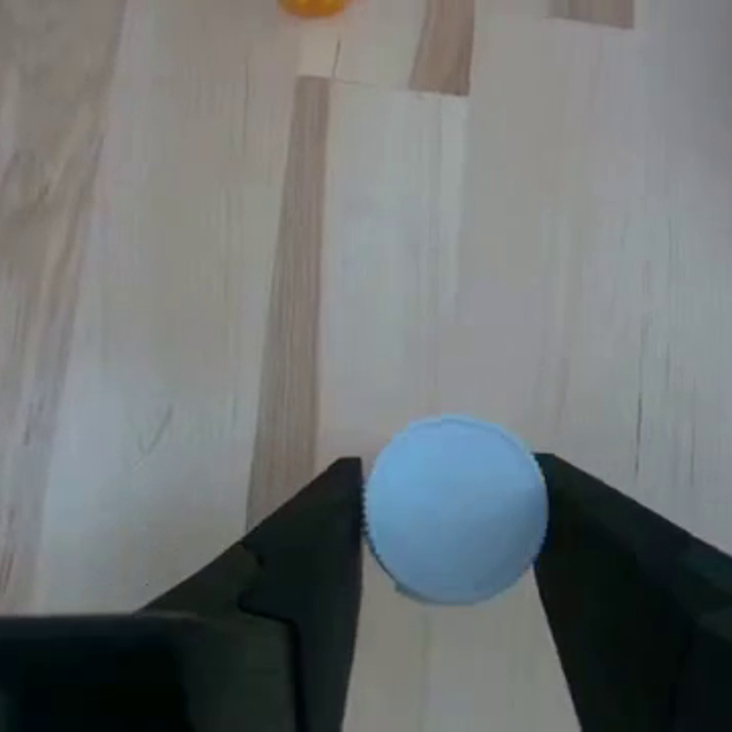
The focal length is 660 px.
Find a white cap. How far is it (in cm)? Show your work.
Location: (454, 495)
Edges: (455, 417), (455, 602)
Size in the image = 602 − 417 = 185 px
Real size ≈ 2.5 cm
Depth = focal length × real size / size in the image = 660 × 2.5 / 185 = 8.9 cm
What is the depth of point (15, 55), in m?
0.16
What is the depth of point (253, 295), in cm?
15.4
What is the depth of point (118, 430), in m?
0.15
